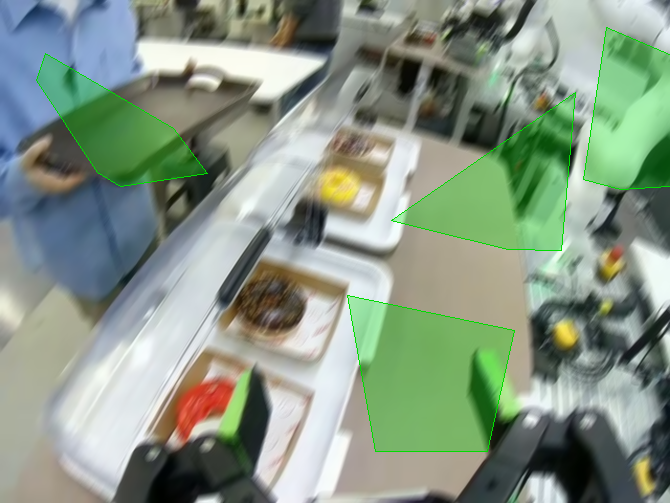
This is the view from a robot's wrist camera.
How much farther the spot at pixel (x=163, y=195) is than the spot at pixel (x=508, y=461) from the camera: 66.8 inches.
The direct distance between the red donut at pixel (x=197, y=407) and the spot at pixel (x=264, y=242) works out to 7.9 inches.
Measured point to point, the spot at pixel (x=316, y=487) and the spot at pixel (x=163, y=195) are 68.6 inches apart.
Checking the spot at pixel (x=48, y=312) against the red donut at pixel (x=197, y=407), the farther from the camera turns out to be the spot at pixel (x=48, y=312).
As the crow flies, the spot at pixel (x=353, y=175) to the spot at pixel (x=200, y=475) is 28.9 inches.
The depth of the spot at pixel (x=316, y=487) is 13.6 inches.
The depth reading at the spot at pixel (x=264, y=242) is 13.2 inches.
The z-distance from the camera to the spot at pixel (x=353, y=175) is 30.7 inches.
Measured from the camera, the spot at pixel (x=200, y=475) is 3.4 inches away.
